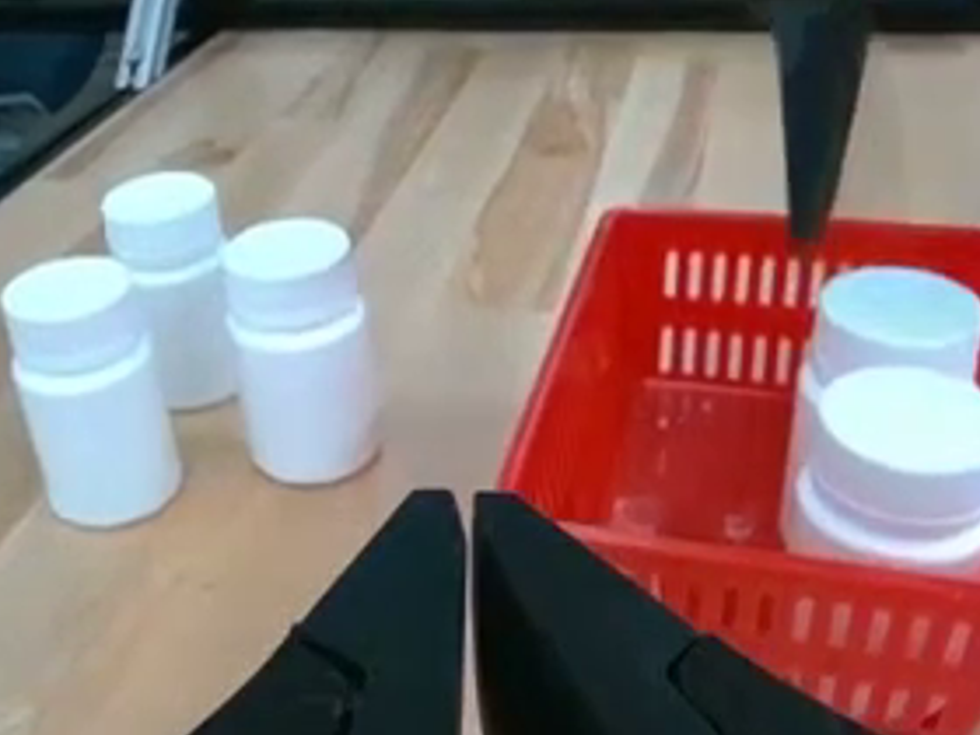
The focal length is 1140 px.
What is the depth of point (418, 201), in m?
0.503
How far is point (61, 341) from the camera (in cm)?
29.9
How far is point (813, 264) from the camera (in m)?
0.335
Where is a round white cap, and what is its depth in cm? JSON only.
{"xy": [288, 260], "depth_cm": 31.3}
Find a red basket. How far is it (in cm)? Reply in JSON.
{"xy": [652, 432], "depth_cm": 34.5}
